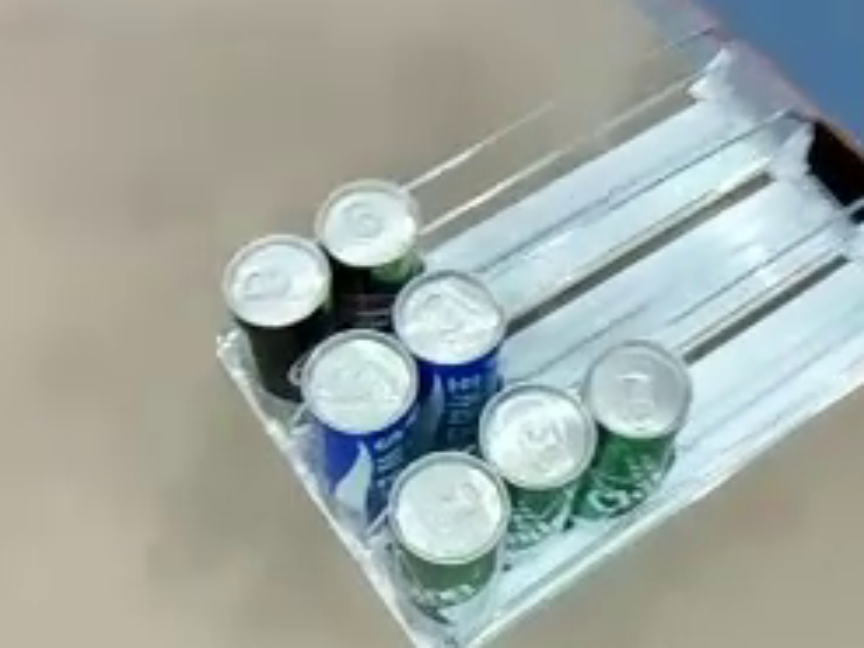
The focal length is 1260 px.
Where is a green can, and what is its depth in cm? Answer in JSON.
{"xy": [449, 506], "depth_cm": 54.6}
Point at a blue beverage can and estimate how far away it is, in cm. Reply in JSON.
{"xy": [449, 320], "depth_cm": 58.5}
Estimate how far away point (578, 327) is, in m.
0.742
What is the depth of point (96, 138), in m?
0.783
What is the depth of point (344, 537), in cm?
67.7
